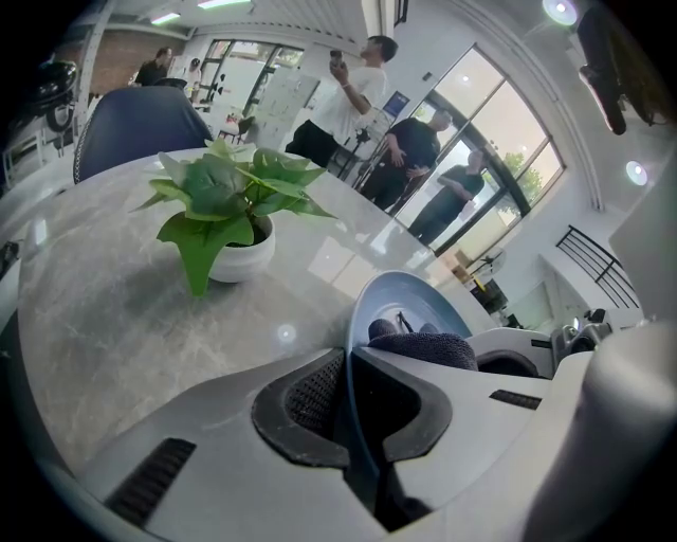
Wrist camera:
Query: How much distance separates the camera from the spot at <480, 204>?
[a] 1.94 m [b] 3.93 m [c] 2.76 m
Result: c
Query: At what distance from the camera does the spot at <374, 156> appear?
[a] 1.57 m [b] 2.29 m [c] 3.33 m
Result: b
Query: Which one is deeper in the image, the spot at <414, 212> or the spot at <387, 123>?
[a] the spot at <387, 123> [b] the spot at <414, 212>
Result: b
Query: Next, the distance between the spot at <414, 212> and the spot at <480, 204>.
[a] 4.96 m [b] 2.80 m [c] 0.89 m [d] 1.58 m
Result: d
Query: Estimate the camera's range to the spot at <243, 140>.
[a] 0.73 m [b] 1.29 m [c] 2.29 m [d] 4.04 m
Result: c
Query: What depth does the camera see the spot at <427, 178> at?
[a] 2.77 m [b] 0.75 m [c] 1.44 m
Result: a
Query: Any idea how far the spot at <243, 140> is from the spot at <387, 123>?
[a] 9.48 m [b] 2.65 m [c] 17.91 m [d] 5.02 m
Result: b
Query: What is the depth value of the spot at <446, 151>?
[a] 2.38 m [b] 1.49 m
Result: a
